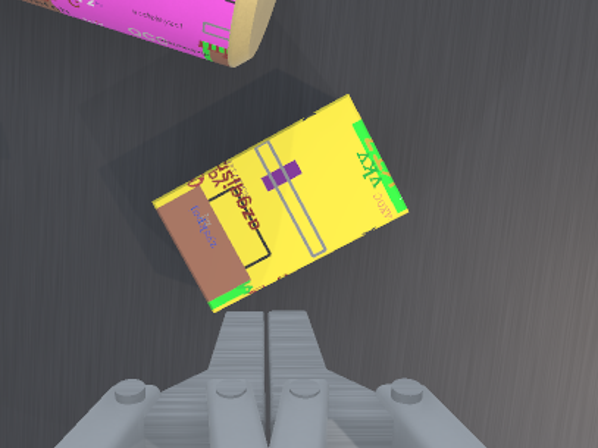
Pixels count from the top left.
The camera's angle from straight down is 6 deg.
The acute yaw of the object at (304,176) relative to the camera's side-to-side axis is 28 deg.
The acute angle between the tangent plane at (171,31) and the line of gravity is 22 deg.
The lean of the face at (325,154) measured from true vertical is 90 deg.
